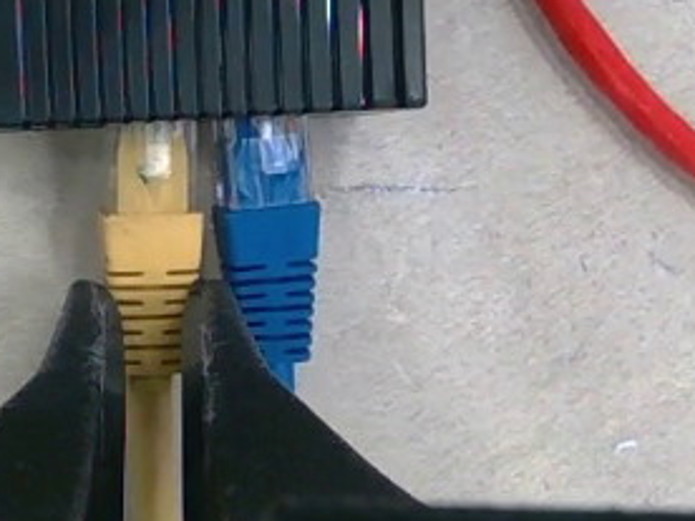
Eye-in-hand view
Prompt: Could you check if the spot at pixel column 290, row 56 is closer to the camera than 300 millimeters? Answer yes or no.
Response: yes

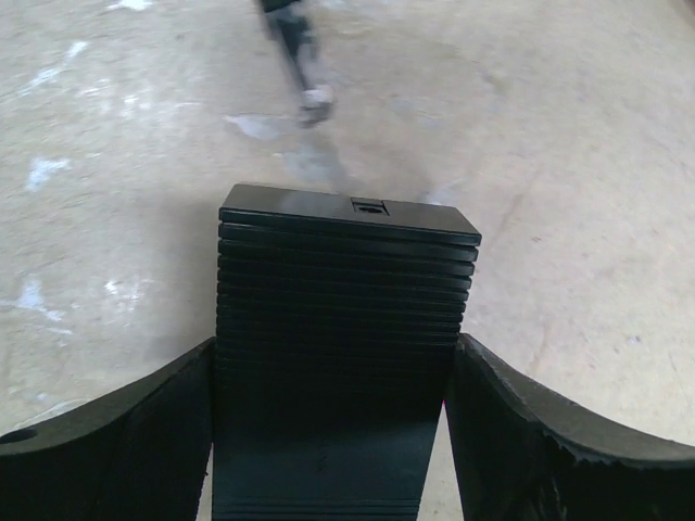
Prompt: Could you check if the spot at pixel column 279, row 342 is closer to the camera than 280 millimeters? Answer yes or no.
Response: yes

